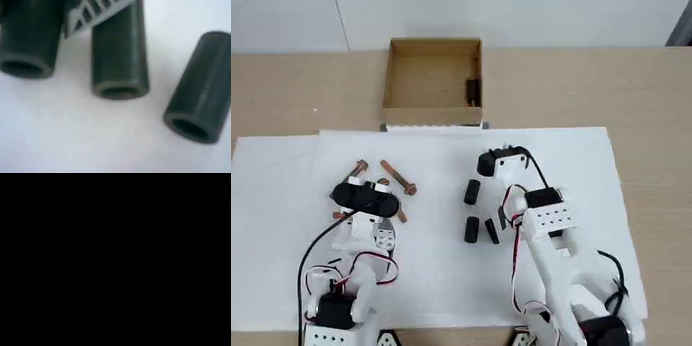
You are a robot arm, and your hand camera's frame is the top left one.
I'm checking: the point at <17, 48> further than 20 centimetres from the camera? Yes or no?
No.
